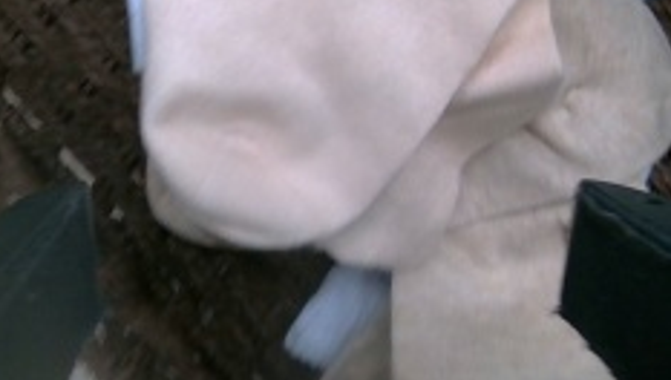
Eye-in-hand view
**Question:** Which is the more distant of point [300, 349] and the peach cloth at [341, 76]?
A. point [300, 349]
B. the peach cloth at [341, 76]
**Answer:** A

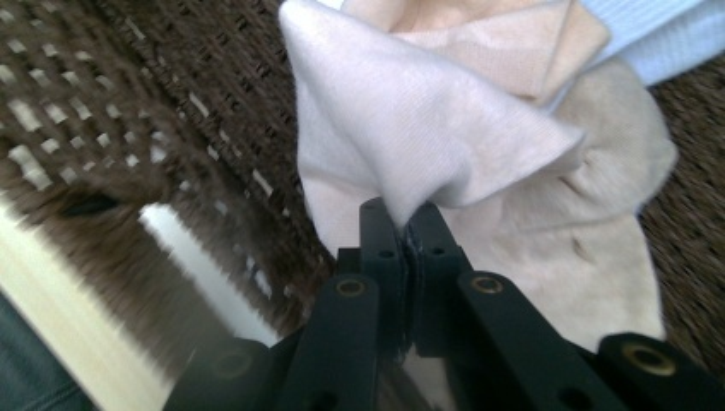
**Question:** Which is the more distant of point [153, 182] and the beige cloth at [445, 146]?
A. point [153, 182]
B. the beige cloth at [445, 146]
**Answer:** A

